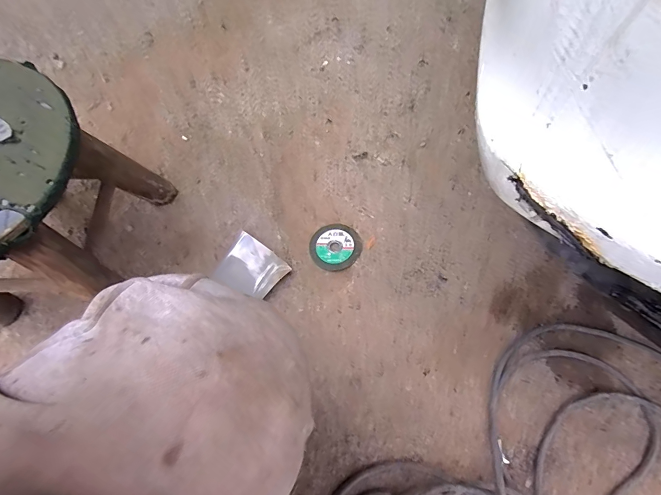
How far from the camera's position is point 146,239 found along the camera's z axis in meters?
0.656

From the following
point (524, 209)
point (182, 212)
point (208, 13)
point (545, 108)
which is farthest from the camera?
point (208, 13)

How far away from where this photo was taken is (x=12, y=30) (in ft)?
2.758

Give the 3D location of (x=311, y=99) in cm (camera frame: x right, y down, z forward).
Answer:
(-3.9, -29.7, 77.7)

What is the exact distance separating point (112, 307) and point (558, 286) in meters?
0.636

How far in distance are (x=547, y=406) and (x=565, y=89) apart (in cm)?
49.4

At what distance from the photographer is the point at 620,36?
17.3cm

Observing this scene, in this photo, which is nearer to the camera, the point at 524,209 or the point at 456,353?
the point at 524,209

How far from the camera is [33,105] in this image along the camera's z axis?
1.394 feet

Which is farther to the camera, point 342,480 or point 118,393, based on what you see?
point 342,480

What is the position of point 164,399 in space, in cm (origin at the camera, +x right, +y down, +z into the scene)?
(-7.0, 6.4, 16.5)

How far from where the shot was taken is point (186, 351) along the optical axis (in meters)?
0.178

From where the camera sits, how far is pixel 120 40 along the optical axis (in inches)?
33.22

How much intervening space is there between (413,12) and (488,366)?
2.550 ft

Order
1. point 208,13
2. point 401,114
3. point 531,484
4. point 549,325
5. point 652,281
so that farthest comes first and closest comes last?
point 208,13
point 401,114
point 549,325
point 531,484
point 652,281

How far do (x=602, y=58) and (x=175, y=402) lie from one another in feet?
0.833

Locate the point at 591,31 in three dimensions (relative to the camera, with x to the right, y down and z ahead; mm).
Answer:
(128, -106, 188)

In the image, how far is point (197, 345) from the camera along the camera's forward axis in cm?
18.2

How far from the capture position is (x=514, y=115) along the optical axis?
270mm

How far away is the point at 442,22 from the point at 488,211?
485mm

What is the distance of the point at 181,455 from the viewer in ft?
0.532

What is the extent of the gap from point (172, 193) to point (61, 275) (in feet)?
0.829

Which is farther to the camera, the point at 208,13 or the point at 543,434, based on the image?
the point at 208,13
